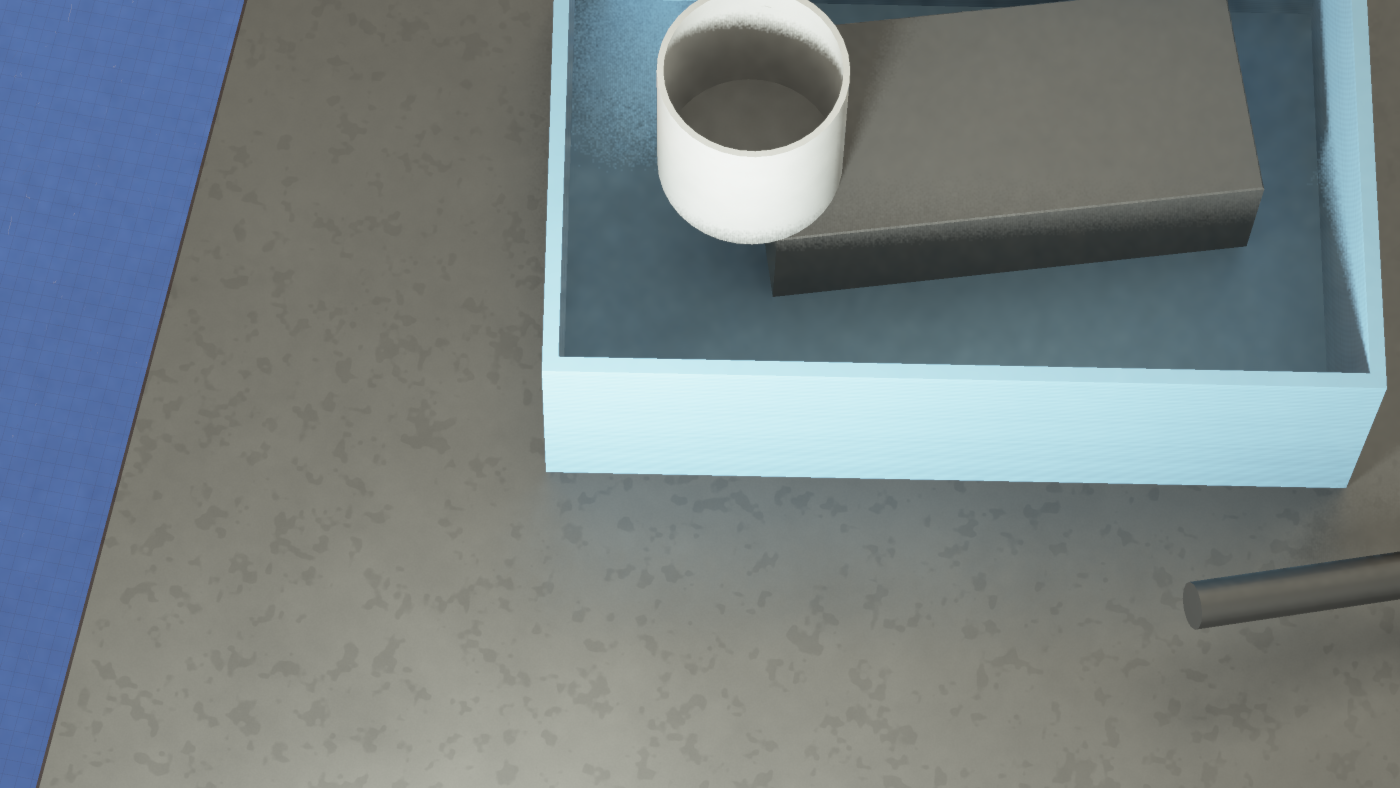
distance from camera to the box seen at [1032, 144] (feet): 7
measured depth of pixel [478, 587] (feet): 7
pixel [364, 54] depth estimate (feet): 7
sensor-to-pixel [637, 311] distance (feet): 7
